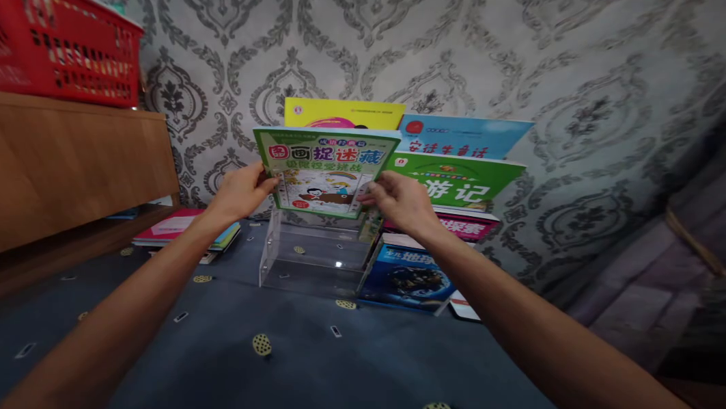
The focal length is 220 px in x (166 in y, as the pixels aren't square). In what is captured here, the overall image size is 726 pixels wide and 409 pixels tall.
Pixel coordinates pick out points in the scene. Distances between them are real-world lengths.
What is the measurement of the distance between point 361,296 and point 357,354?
12.2cm

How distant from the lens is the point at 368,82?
22.23 inches

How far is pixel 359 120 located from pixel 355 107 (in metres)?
0.025

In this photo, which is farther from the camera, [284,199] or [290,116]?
[284,199]

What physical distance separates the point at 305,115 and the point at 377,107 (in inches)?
4.24

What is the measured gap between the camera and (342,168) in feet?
1.005

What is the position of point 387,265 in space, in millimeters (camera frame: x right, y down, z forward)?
(38, 137, 390)

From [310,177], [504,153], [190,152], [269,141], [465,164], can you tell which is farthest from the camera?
[190,152]

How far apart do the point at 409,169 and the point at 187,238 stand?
332 mm

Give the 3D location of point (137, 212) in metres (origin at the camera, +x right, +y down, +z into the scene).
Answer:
(-0.698, 0.031, 0.510)

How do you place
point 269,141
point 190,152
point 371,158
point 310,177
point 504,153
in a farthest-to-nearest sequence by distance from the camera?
point 190,152 > point 504,153 > point 310,177 > point 371,158 > point 269,141

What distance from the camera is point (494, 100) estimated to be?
2.064ft

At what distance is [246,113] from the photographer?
54.9 cm

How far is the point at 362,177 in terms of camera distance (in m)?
0.330

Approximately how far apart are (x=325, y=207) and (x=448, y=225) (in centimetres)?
20.0

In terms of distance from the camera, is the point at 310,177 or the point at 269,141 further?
the point at 310,177

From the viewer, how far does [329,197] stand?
379 mm

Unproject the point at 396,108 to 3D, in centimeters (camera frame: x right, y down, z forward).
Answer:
(4.5, -18.5, 34.8)

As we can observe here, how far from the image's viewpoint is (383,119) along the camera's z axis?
0.356 meters

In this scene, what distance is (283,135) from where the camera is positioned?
0.792ft

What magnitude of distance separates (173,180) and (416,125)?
0.749m

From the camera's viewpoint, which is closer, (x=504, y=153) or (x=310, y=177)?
(x=310, y=177)

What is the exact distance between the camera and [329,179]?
1.090 ft
